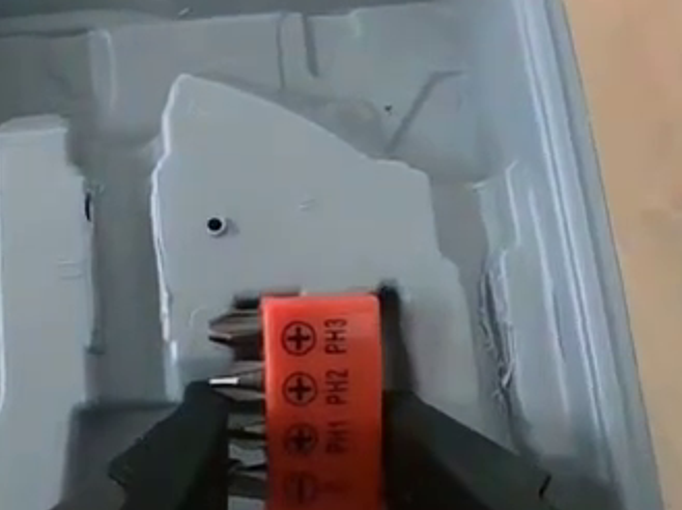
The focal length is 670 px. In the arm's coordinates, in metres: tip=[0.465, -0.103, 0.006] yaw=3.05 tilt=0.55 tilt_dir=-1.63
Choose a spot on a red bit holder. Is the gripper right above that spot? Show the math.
Red bit holder: pixel (318, 444)
Going straight down, the gripper lands at: (308, 420)
Error right in the picture ≈ 0.000 m
Error up in the picture ≈ -0.004 m
Picture right, in the arm's axes = (cos(yaw), sin(yaw)) = (cos(3.05), sin(3.05)) = (-0.996, 0.091)
Picture up, in the arm's axes = (-sin(yaw), cos(yaw)) = (-0.091, -0.996)
Move = error right × picture right + error up × picture up = 0.000 × (-0.996, 0.091) + (-0.004) × (-0.091, -0.996) = (0.000, 0.004) m
New position = tip + move = (0.465, -0.103) + (0.000, 0.004) = (0.465, -0.099) m
Distance to move = √(0.000² + 0.004²) = 0.004 m
Lined up (within 0.02 m)? 0.004 < 0.02, so yes
